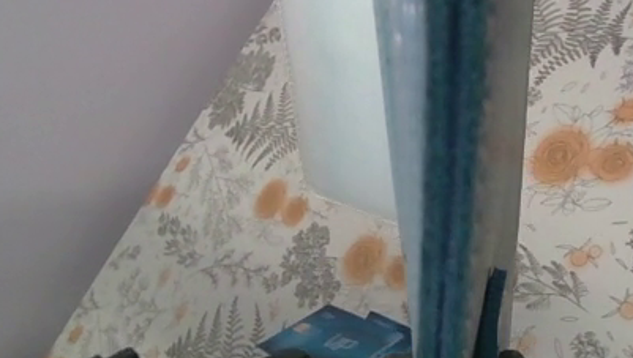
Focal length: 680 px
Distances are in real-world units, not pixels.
Please estimate how far the point at (297, 224) lies from the point at (359, 177). Round it. Write numbers in words. Answer: Forty-five centimetres
Which one is deeper in the image, the point at (359, 177) or the point at (79, 234)? Answer: The point at (79, 234)
Distance, the point at (79, 234) to the point at (618, 305)? Round it. Write numbers in words. Answer: Sixty-one centimetres
What's the straight distance from the point at (95, 320) over to the point at (134, 320)? Round it. Write numbers in words. Answer: Seven centimetres
Which is farther away in this picture, the point at (134, 320) or the point at (618, 305)? Answer: The point at (134, 320)
